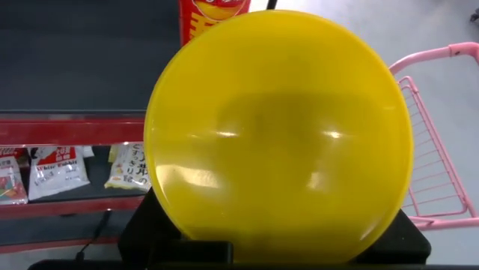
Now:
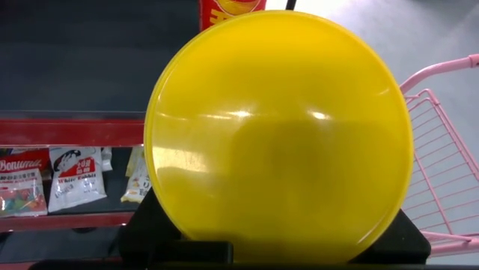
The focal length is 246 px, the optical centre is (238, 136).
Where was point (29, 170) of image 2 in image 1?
[4, 158]
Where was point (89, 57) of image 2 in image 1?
[61, 47]
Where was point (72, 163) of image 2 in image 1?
[51, 150]
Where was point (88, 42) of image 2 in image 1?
[59, 29]
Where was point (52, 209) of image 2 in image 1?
[32, 197]
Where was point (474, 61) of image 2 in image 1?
[453, 51]
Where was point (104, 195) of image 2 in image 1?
[87, 182]
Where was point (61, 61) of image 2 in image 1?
[29, 51]
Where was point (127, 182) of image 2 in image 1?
[110, 168]
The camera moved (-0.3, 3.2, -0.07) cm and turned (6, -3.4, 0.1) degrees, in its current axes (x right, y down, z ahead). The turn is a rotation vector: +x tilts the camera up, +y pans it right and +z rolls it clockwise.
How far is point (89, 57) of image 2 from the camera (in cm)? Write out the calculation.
In image 1: (61, 47)
Lens distortion: small
With the camera's turn undone = (61, 47) rotated by (-6, 3.4, -0.1) degrees = (87, 78)
Shift in y = 78 - 57 = 21 px
Pixels from centre = 78 - 136 = -58 px
Depth = (focal length × move down - pixels from centre × move ahead) / shift = (246 × 3.2 - (-58) × (-0.07)) / 21 = (787.2 - 4.06) / 21 = 783.14 / 21 = 37.3 cm
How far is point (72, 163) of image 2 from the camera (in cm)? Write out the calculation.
In image 1: (51, 150)
Lens distortion: small
With the camera's turn undone = (51, 150) rotated by (-6, 3.4, -0.1) degrees = (71, 175)
Shift in y = 175 - 163 = 12 px
Pixels from centre = 175 - 136 = 39 px
Depth = (focal length × move down - pixels from centre × move ahead) / shift = (246 × 3.2 - 39 × (-0.07)) / 12 = (787.2 - (-2.73)) / 12 = 789.93 / 12 = 65.8 cm
